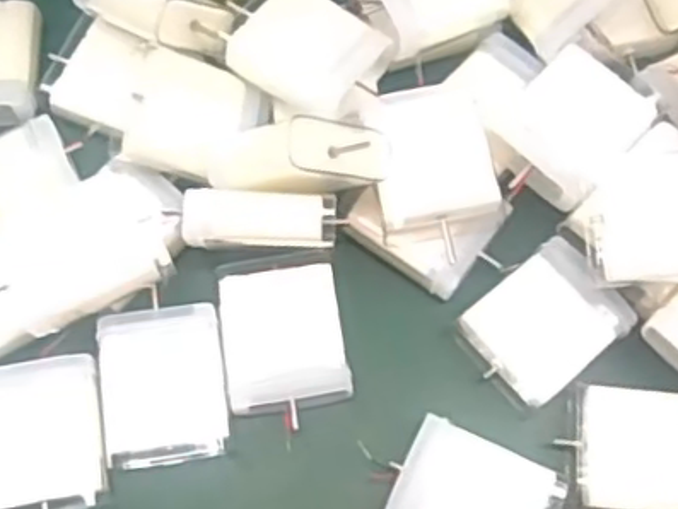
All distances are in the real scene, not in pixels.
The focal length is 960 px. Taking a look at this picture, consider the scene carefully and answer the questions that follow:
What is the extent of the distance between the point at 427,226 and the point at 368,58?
0.213 feet

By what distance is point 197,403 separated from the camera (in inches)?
12.80

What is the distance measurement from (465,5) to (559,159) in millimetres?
68

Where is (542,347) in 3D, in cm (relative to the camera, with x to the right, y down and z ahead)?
(6.9, 3.1, 32.7)

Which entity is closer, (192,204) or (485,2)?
(192,204)

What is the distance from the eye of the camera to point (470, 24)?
1.155 ft

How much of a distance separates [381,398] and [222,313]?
0.063 metres

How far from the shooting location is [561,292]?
33.2 cm

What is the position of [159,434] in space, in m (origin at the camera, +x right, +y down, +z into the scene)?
(-0.060, 0.060, 0.323)

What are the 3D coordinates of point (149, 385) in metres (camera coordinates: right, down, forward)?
(-0.064, 0.044, 0.326)

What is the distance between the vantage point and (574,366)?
1.069 feet

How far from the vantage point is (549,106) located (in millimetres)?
337

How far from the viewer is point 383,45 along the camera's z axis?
1.132ft

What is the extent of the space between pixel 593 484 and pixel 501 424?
3.7 cm

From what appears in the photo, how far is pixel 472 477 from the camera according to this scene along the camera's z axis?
312mm

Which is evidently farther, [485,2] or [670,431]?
[485,2]

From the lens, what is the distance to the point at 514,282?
335 millimetres

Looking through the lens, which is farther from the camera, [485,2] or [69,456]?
[485,2]

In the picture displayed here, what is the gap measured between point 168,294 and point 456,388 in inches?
4.22

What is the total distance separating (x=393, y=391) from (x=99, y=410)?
10.1cm

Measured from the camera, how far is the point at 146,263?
335mm
